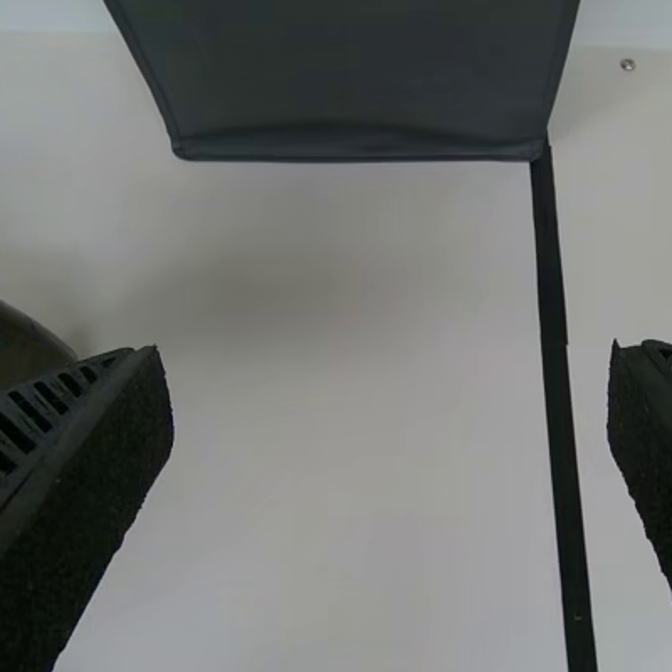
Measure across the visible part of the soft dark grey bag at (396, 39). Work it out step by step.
Physical span ≈ 28.9 cm
Edges: (126, 39), (568, 39)
Span in the image = 568 - 126 = 442 px
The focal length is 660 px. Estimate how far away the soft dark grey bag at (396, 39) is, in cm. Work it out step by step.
Distance from the camera = focal length · physical span / span in the image = 660 · 28.9 / 442 = 43.2 cm
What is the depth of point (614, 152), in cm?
54.7
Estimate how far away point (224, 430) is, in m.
0.435
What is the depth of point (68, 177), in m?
0.514
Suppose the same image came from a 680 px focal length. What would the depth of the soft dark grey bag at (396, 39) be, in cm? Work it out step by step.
Distance from the camera = focal length · physical span / span in the image = 680 · 28.9 / 442 = 44.5 cm
